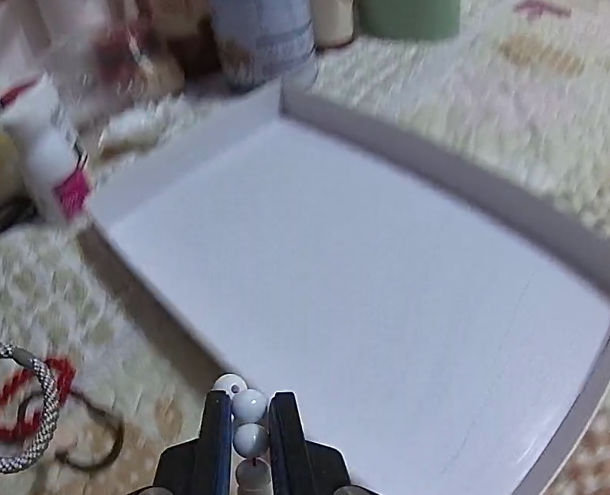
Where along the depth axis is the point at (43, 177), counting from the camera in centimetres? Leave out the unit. 32.6
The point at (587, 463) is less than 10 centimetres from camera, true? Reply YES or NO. NO
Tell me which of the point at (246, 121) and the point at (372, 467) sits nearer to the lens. point at (372, 467)
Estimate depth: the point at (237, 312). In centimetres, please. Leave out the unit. 28.3
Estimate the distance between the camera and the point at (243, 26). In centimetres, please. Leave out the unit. 41.0
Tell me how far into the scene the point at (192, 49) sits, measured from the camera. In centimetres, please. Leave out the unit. 49.7
